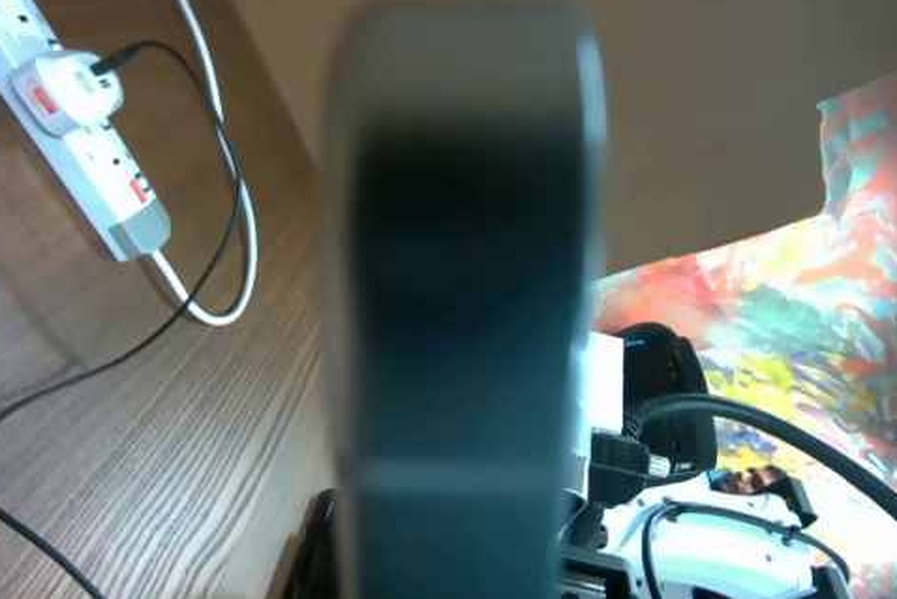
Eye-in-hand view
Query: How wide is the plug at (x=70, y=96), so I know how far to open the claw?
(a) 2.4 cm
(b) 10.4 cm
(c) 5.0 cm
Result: c
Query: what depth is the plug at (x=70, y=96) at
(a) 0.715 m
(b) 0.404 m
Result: b
